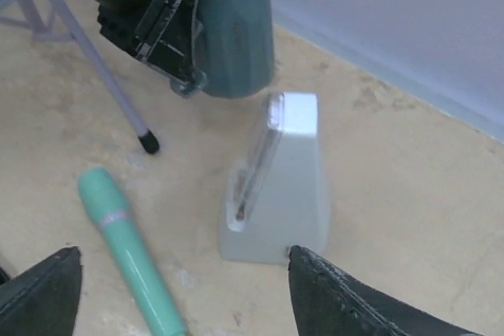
> which way to slide the teal pen seen at 103,198 so it lines up with the gripper, left or right in the photo?
right
> Would advancing the gripper 10 centimeters along its pointing direction leave the fingertips short of the point level with the teal pen seen at 103,198? True or false?
True
